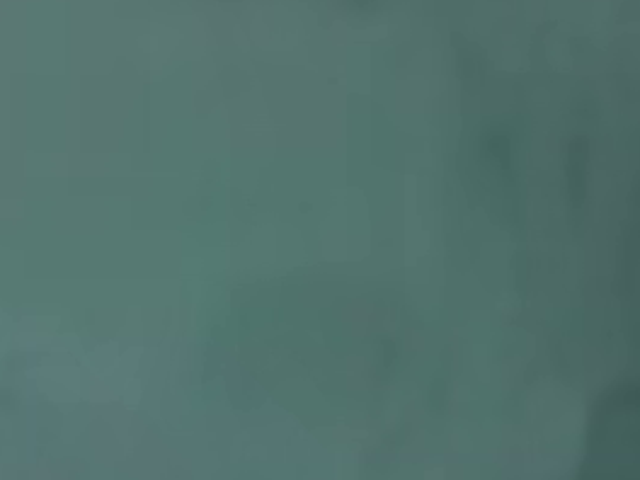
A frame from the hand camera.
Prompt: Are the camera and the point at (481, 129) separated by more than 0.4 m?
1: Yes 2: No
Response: 2: No

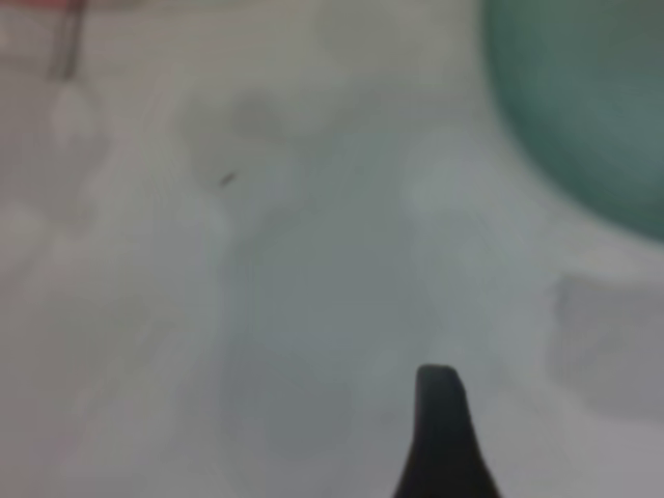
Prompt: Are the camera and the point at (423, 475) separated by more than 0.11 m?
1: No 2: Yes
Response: 1: No

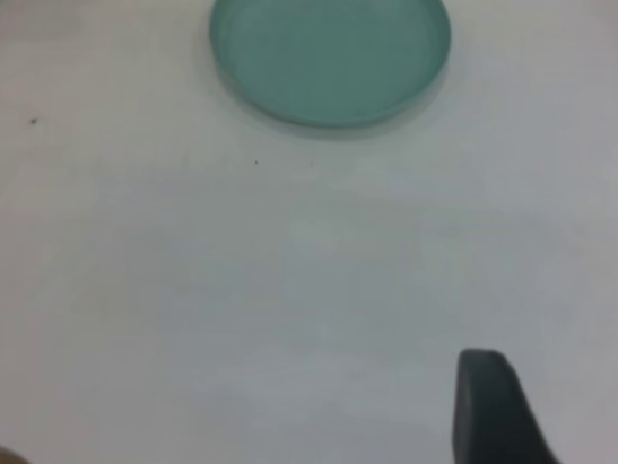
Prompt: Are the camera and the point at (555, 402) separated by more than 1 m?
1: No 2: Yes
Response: 1: No

